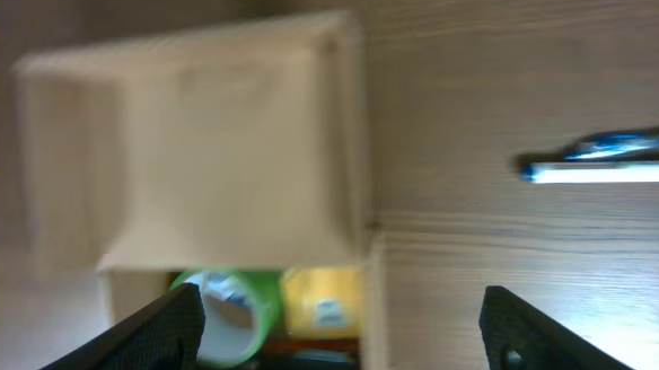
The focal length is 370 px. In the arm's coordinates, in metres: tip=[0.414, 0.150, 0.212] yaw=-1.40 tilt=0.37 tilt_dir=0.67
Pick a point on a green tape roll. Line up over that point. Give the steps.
Green tape roll: at (237, 326)
Spot straight below the gripper: (391, 182)
Gap right in the image ≈ -0.141 m
Gap up in the image ≈ -0.142 m
Image right, in the arm's axes = (cos(yaw), sin(yaw)) = (cos(-1.40), sin(-1.40)) = (0.170, -0.985)
Image up, in the arm's axes = (-sin(yaw), cos(yaw)) = (0.985, 0.170)
Move = gap right × image right + gap up × image up = -0.141 × (0.170, -0.985) + (-0.142) × (0.985, 0.170) = (-0.164, 0.115) m
Goal = tip + move = (0.414, 0.150) + (-0.164, 0.115) = (0.250, 0.265) m
Length of the move = √((-0.164)² + 0.115²) = 0.200 m
Lined up before moving (within 0.02 m)? 0.200 ≥ 0.02, so no
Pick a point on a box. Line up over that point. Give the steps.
Box: at (194, 128)
Spot straight below the gripper: (391, 182)
Gap right in the image ≈ -0.121 m
Gap up in the image ≈ 0.044 m
Image right, in the arm's axes = (cos(yaw), sin(yaw)) = (cos(-1.40), sin(-1.40)) = (0.170, -0.985)
Image up, in the arm's axes = (-sin(yaw), cos(yaw)) = (0.985, 0.170)
Move = gap right × image right + gap up × image up = -0.121 × (0.170, -0.985) + 0.044 × (0.985, 0.170) = (0.023, 0.127) m
Goal = tip + move = (0.414, 0.150) + (0.023, 0.127) = (0.437, 0.277) m
Length of the move = √(0.023² + 0.127²) = 0.129 m
Lined up before moving (within 0.02 m)? 0.129 ≥ 0.02, so no
